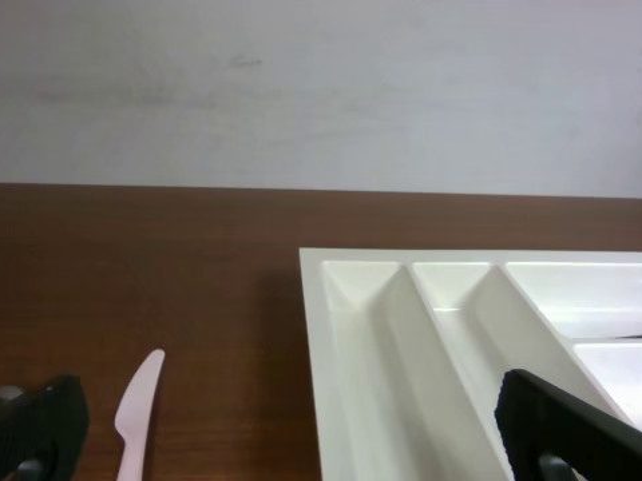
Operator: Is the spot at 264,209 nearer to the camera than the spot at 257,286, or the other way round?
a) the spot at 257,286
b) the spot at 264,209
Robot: a
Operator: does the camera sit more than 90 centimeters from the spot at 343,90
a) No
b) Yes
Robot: a
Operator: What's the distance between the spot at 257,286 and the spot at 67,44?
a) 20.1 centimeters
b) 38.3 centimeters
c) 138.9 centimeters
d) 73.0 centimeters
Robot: b
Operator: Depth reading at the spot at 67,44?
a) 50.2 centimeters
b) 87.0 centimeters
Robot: a
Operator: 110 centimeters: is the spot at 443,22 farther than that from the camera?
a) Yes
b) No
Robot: b
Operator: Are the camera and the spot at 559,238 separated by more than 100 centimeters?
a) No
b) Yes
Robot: a
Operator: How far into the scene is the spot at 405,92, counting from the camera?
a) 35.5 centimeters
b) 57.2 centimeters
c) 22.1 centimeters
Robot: b
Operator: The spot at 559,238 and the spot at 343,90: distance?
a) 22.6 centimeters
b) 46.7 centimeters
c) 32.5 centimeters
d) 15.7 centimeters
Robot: c
